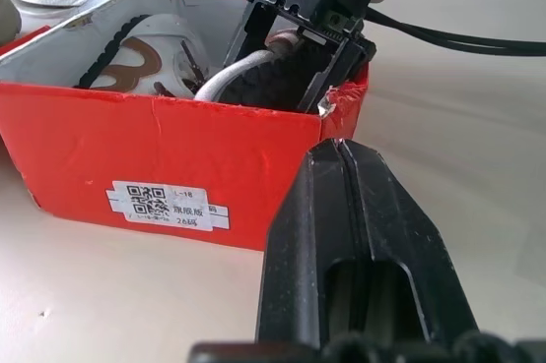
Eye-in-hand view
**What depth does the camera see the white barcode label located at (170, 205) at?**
Roughly 17.8 cm

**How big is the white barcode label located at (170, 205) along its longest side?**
Roughly 5.8 cm

